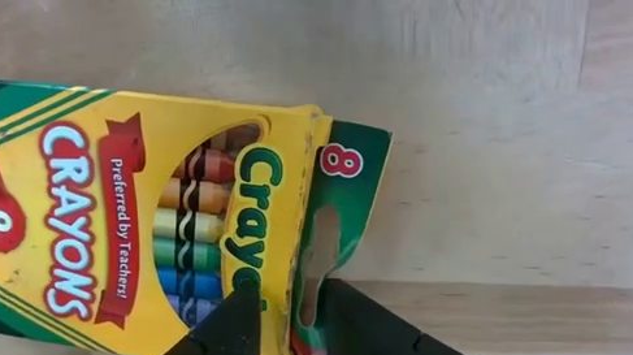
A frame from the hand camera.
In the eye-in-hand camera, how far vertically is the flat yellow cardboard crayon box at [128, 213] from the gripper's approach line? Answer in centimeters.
2.4 up

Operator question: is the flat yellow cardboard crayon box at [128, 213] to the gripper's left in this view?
Yes.

